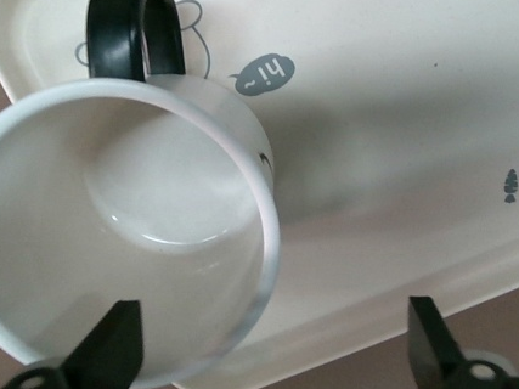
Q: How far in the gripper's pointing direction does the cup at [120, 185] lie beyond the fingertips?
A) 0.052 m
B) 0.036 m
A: A)
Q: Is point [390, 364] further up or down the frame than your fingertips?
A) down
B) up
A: A)
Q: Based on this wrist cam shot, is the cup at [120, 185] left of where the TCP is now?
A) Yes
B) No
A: A)
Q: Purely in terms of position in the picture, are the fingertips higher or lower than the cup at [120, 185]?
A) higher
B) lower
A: B)
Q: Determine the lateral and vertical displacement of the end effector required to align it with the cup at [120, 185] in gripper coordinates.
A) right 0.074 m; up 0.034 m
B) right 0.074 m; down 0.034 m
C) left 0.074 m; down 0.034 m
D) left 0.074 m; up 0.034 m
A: D)
